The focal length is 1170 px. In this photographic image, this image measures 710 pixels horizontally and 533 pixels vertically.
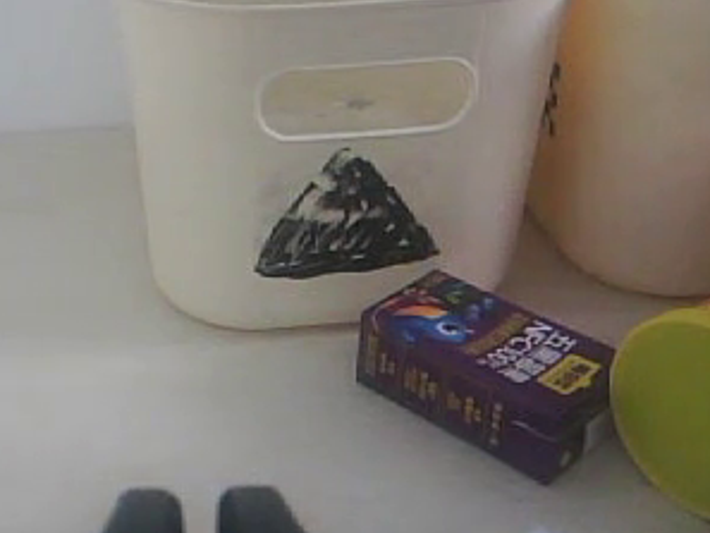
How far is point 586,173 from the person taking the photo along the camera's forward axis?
505mm

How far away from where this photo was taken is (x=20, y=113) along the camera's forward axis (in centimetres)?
65.3

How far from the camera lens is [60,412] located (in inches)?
16.94

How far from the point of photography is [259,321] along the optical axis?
0.479 m

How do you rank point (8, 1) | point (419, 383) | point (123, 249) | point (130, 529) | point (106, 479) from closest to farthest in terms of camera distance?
1. point (130, 529)
2. point (106, 479)
3. point (419, 383)
4. point (123, 249)
5. point (8, 1)

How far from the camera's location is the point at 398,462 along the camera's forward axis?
416mm

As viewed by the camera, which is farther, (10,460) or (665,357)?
(10,460)

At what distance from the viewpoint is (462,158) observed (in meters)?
0.453

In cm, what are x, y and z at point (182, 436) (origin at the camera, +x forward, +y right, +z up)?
(42.3, -6.2, -6.2)

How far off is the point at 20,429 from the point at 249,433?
0.085 metres

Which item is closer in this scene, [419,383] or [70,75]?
[419,383]

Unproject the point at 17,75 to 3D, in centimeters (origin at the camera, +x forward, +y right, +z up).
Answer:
(64.2, -18.7, 10.7)

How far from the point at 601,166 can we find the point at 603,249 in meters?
0.039

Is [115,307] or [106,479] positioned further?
[115,307]

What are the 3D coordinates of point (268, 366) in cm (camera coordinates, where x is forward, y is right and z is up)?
(46.3, -3.4, -4.0)

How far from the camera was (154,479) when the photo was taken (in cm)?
40.1

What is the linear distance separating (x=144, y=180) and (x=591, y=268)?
7.71 inches

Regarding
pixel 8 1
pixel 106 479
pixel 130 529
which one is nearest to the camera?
pixel 130 529

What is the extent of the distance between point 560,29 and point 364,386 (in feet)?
0.538

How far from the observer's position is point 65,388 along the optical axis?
0.444 meters

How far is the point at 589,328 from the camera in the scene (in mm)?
495

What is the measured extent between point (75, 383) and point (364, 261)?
0.124 metres

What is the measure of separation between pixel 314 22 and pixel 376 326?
0.112 meters
